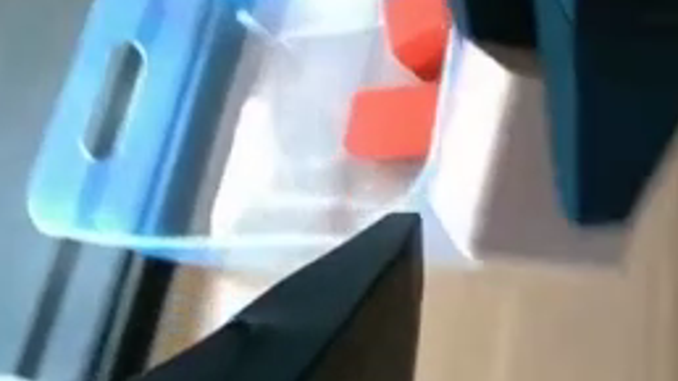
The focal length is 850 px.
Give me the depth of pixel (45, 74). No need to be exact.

227 cm

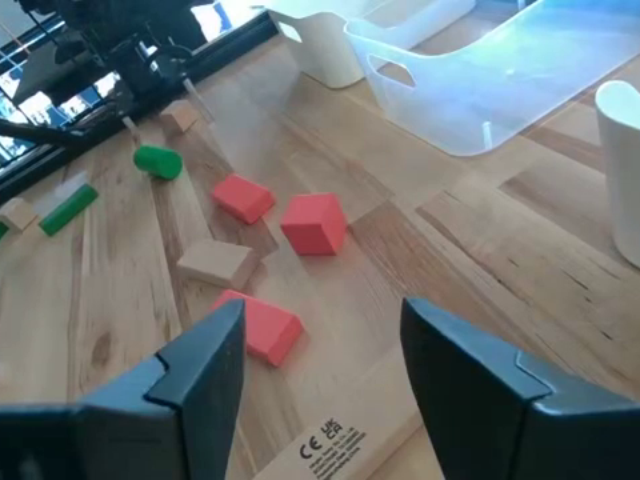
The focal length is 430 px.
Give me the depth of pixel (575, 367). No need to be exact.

19 cm

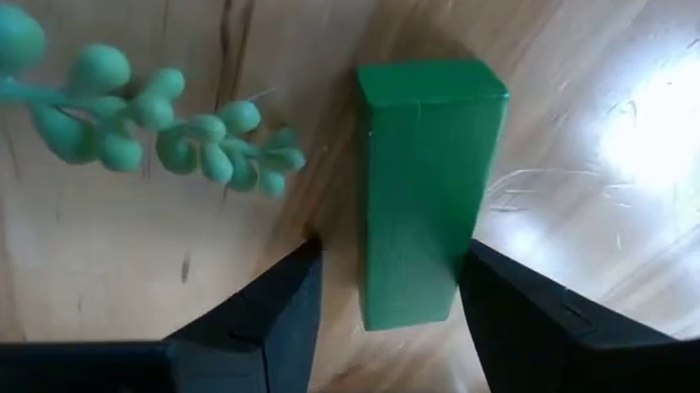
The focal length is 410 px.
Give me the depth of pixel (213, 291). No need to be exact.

12 cm

